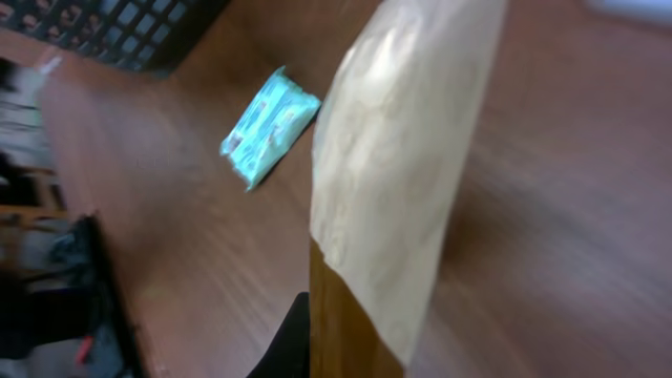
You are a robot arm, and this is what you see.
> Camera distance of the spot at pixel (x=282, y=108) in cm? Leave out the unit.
35.4
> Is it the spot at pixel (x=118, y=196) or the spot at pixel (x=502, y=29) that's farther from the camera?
spot at pixel (x=118, y=196)
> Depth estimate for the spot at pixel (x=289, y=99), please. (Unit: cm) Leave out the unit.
35.1
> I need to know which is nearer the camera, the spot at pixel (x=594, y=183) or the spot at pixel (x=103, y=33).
spot at pixel (x=594, y=183)
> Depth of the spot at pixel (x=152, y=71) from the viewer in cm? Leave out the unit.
50.0
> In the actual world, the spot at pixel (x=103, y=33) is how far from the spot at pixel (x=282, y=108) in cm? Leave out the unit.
26.4
